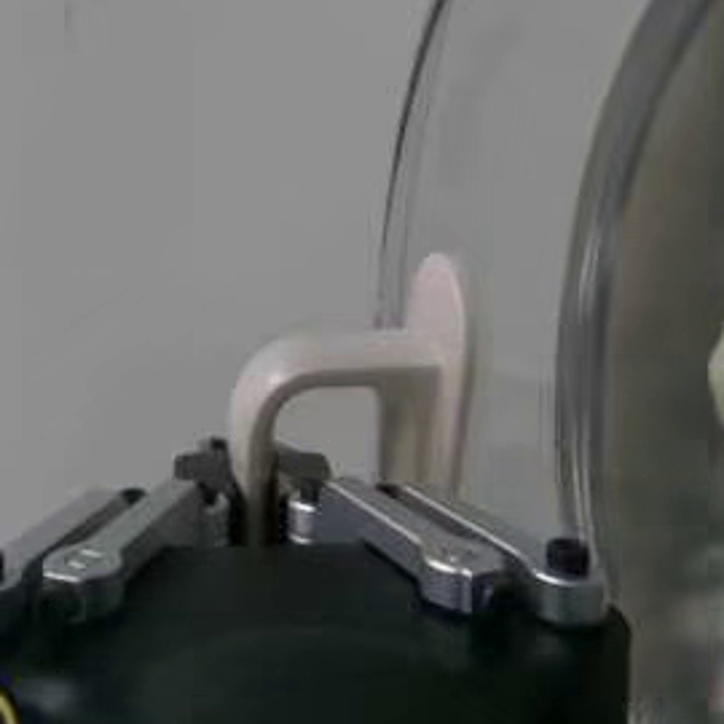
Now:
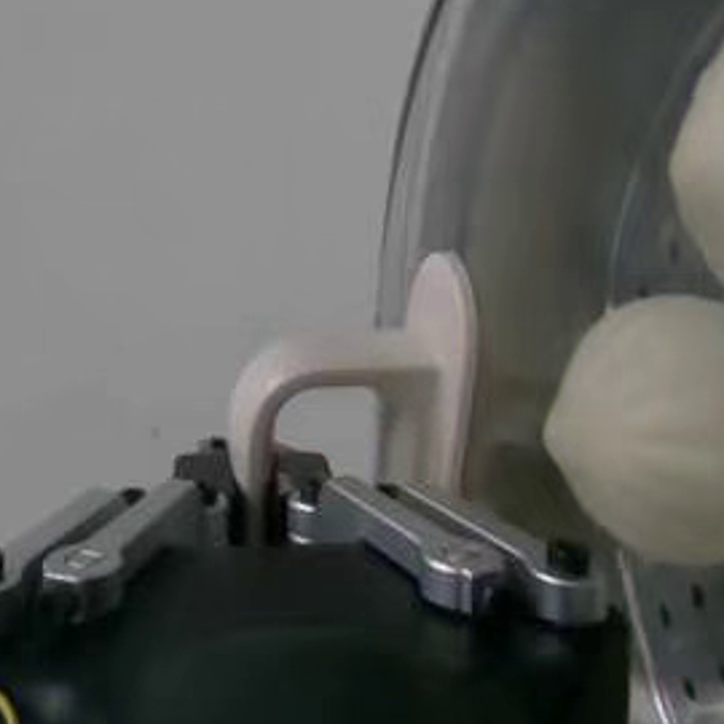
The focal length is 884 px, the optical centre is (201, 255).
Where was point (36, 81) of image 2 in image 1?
[186, 63]
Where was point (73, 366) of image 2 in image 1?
[195, 336]
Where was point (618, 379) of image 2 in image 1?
out of view
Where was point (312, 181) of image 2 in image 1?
[438, 178]
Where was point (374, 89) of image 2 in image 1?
[504, 96]
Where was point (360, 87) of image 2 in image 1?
[492, 93]
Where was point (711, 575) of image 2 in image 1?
out of view
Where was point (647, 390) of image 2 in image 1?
out of view
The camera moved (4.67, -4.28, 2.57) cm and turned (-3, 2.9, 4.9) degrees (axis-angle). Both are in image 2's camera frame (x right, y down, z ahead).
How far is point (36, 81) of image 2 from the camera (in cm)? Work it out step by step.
In image 1: (186, 63)
Lens distortion: small
Without the rotation = (186, 63) rotated by (3, -2.9, -4.9) degrees = (122, 17)
Parallax in x = 122 - 36 = 86 px
Pixels from centre = 122 - 201 = -79 px
Depth = (focal length * move right - pixels from centre * move ahead) / parallax = (884 * 4.67 - (-79) * 2.57) / 86 = (4128.28 - (-203.03)) / 86 = 4331.31 / 86 = 50.4 cm
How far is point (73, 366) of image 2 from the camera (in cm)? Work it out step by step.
In image 1: (195, 336)
Lens distortion: small
Without the rotation = (195, 336) rotated by (3, -2.9, -4.9) degrees = (155, 292)
Parallax in x = 155 - 73 = 82 px
Pixels from centre = 155 - 201 = -46 px
Depth = (focal length * move right - pixels from centre * move ahead) / parallax = (884 * 4.67 - (-46) * 2.57) / 82 = (4128.28 - (-118.22)) / 82 = 4246.5 / 82 = 51.8 cm
